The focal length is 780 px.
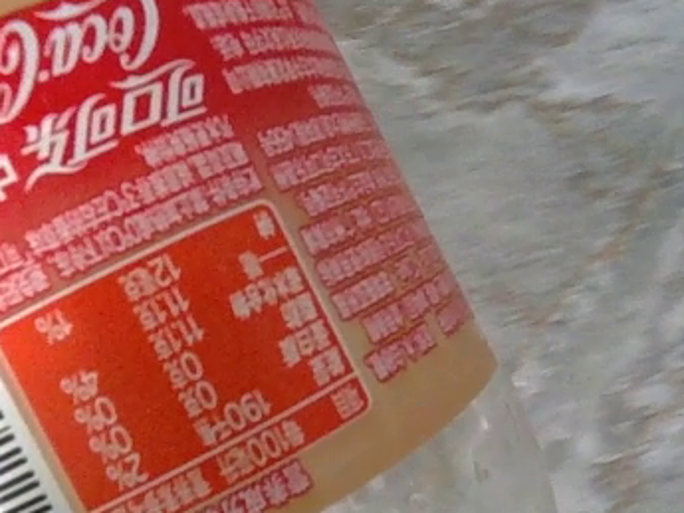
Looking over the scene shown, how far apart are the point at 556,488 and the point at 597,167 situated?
88mm

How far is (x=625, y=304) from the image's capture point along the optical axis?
0.208m

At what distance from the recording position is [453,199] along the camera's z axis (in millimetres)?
234

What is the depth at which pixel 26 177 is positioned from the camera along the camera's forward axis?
5.6 cm

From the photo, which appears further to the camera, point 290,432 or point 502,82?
point 502,82

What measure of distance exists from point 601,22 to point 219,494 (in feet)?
0.670

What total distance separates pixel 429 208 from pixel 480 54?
4.8 centimetres

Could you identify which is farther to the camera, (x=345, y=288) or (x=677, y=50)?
(x=677, y=50)

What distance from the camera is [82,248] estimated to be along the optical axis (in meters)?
0.056

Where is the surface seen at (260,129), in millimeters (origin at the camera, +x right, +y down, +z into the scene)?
(-7, -10, 64)

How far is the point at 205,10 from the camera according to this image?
65mm

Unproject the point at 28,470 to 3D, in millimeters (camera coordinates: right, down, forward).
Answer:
(-23, 16, 55)

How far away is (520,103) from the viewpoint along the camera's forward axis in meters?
0.230

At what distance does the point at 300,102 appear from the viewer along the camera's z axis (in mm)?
69

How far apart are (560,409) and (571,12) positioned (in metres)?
0.112

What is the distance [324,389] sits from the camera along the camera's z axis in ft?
0.197

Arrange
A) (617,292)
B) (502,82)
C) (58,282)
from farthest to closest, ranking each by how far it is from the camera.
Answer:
1. (502,82)
2. (617,292)
3. (58,282)

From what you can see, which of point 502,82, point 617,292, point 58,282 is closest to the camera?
point 58,282

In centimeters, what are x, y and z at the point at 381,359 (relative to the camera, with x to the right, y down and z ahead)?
(0.3, 0.9, 6.4)

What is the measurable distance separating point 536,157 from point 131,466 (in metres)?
0.189

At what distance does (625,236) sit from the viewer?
21.1cm

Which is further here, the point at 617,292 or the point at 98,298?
the point at 617,292
